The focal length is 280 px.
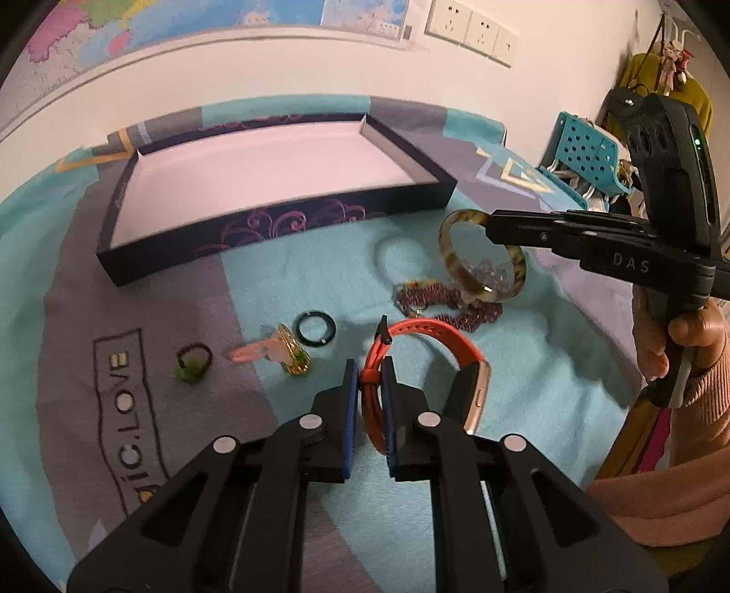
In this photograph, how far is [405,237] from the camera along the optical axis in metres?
0.218

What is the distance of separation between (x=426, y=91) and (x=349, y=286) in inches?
17.54

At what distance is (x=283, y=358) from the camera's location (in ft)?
0.431

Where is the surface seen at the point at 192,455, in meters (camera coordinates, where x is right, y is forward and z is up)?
(-0.080, 0.095, -0.075)

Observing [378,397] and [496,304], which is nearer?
[378,397]

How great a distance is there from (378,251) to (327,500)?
0.532 ft

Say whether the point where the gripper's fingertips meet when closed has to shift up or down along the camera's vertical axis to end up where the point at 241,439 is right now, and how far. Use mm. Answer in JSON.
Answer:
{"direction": "down", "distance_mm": 32}

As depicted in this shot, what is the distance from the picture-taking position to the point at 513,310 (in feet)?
0.623

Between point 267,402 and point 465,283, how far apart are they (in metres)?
0.117

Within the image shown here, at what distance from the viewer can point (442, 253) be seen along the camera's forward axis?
0.481ft

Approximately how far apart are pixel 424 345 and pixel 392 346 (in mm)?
19

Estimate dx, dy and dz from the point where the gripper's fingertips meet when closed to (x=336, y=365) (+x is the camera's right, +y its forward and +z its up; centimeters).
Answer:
(-1.5, 1.2, -0.2)

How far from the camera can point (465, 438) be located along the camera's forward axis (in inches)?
2.60

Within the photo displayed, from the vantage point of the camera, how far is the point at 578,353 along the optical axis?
0.175 meters

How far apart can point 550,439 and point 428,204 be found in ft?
0.705

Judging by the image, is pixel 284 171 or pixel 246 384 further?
pixel 284 171

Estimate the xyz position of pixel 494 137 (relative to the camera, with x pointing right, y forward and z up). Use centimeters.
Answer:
(29.3, 52.5, 36.2)

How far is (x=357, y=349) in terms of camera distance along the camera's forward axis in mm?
150

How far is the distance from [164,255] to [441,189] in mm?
228

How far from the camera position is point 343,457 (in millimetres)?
66

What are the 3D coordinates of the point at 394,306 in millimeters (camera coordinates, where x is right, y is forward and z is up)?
(17, 173, -7)

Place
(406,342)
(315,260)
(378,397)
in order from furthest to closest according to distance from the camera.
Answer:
(315,260) → (406,342) → (378,397)

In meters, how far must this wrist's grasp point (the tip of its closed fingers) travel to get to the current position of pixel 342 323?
0.036

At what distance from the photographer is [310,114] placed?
29.1cm

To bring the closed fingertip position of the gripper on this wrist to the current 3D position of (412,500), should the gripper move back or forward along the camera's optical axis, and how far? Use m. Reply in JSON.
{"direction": "back", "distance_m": 0.027}

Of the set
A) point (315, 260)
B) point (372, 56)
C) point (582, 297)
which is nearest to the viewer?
point (315, 260)
